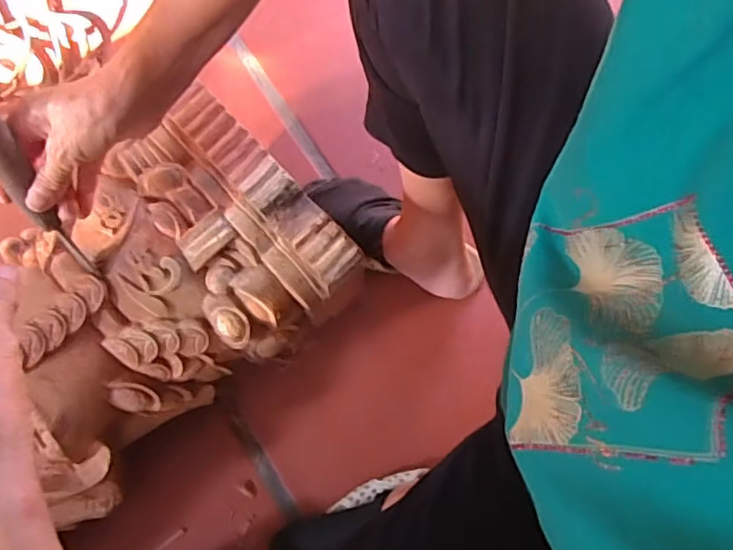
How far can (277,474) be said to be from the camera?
65.1 centimetres

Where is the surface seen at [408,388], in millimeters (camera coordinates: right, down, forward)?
(47, 127, 673)

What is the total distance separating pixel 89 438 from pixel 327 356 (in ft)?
0.862

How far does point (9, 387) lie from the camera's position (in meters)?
0.241

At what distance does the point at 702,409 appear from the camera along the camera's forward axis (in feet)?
0.675

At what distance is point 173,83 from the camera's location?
39.3cm

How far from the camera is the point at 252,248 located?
50.8 cm

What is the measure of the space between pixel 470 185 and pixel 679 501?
0.897 feet

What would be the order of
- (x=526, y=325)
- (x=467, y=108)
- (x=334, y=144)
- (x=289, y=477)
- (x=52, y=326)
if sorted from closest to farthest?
(x=526, y=325) → (x=467, y=108) → (x=52, y=326) → (x=289, y=477) → (x=334, y=144)

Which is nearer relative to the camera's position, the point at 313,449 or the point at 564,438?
the point at 564,438

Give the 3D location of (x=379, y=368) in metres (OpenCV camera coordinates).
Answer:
(0.014, 0.106, 0.678)

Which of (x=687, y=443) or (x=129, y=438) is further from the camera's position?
(x=129, y=438)

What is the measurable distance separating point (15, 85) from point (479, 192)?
643 mm

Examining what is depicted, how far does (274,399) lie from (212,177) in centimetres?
27.4

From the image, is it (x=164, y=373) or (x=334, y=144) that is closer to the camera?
(x=164, y=373)

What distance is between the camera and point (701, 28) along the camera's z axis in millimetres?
205

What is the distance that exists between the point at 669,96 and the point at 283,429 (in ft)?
1.772

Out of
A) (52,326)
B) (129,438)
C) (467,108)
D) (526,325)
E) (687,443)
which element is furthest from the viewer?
(129,438)

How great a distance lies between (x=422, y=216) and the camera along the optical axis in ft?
1.879

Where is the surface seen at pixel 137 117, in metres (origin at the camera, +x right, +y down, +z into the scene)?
(-0.155, -0.106, 0.393)

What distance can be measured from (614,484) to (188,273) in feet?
1.235

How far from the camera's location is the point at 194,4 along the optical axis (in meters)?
0.361

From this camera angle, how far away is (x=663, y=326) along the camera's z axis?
269 millimetres
